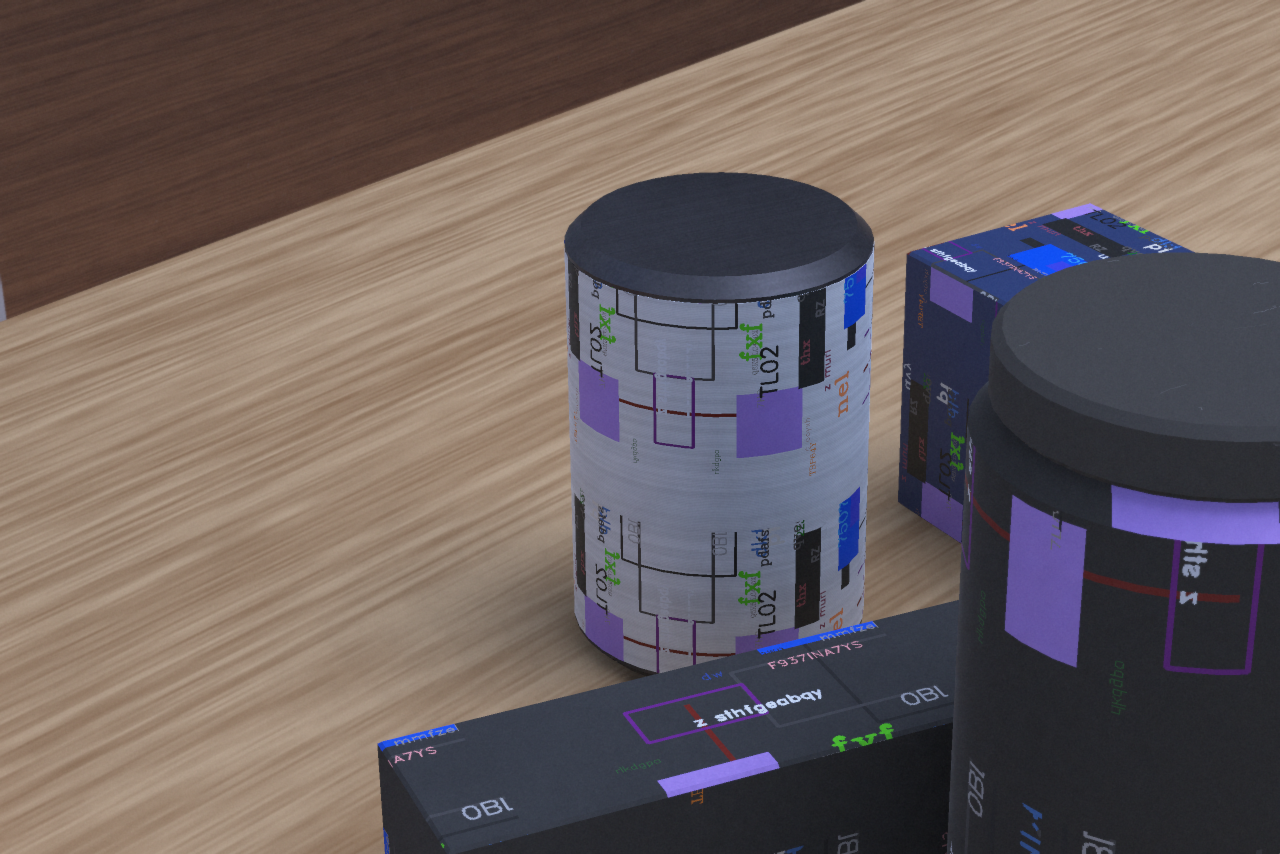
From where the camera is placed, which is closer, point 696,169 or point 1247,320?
point 1247,320

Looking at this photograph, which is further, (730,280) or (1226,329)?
(730,280)

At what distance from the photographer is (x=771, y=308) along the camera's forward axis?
23.20 inches

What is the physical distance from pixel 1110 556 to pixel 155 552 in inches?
12.88

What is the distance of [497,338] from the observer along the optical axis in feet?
2.706

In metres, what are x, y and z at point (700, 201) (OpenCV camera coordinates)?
(0.015, -0.055, 0.630)

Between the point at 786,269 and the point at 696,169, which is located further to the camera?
the point at 696,169

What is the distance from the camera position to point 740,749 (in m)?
0.543

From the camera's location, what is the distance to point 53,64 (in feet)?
9.731

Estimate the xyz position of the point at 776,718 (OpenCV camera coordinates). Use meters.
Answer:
(0.029, 0.062, 0.553)

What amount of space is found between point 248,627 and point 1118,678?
0.275 m

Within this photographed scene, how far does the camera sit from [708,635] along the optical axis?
626 millimetres

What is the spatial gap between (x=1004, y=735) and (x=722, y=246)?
160mm

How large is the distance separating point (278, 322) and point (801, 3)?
7.766ft

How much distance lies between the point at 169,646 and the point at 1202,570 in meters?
0.303

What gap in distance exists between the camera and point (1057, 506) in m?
0.459

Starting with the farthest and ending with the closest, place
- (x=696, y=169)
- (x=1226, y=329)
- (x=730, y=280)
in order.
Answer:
(x=696, y=169), (x=730, y=280), (x=1226, y=329)

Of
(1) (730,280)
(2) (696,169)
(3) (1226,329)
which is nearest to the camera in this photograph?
(3) (1226,329)

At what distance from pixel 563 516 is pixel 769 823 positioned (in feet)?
0.625

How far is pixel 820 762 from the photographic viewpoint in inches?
21.34

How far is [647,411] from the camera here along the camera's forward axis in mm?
604

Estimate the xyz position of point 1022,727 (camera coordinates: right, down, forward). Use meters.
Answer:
(0.071, 0.056, 0.484)

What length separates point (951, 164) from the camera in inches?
37.70
